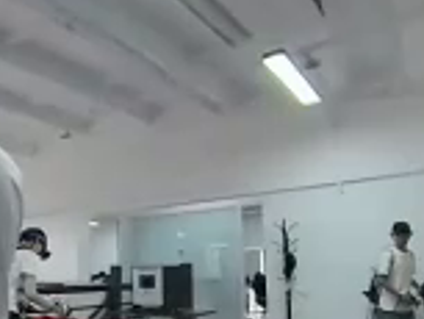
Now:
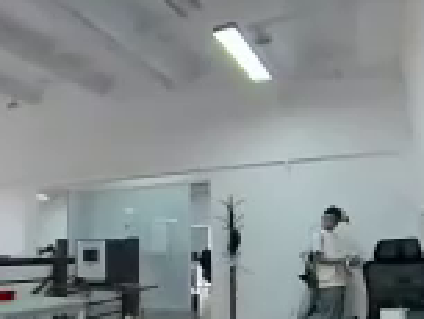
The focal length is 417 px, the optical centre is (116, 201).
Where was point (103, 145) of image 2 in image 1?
[155, 172]
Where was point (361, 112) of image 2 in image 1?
[412, 130]
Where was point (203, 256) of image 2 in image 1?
[256, 280]
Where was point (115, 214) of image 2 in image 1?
[167, 240]
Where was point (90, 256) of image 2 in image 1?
[146, 283]
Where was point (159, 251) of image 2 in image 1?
[212, 276]
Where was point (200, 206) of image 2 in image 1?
[253, 230]
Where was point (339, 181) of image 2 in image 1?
[393, 200]
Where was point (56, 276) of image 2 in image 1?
[110, 302]
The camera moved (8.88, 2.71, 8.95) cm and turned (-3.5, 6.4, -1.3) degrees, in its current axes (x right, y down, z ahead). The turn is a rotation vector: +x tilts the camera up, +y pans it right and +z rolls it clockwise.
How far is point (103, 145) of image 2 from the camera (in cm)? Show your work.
In image 1: (155, 172)
Lens distortion: small
Corrected for the turn = (155, 172) rotated by (3.5, -6.4, 1.3) degrees = (109, 147)
Parallax in x = 109 − 103 = 6 px, too small to triangulate
Depth ≈ 610.4 cm
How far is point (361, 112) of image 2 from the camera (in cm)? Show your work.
In image 1: (412, 130)
Lens distortion: too large to triangulate
Depth ≈ 434.1 cm
